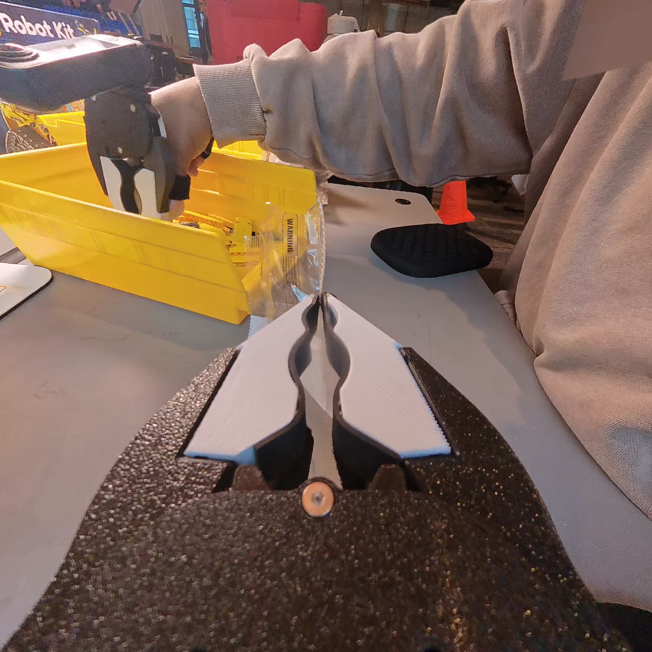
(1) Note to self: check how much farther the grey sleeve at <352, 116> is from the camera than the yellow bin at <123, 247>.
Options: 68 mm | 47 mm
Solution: 68 mm
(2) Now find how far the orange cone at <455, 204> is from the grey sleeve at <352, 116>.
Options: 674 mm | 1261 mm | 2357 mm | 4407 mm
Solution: 2357 mm
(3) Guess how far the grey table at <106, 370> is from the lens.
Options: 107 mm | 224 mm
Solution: 224 mm
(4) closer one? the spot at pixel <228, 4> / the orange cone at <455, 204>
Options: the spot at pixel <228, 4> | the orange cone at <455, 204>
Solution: the spot at pixel <228, 4>
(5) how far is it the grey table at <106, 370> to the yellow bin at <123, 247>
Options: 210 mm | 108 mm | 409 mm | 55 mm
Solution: 108 mm
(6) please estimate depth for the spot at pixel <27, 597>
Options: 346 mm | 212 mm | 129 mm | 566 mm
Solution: 129 mm
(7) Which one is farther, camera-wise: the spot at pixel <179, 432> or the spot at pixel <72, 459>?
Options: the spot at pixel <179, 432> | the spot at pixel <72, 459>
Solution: the spot at pixel <72, 459>
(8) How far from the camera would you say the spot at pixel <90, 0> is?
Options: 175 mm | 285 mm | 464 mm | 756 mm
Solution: 464 mm
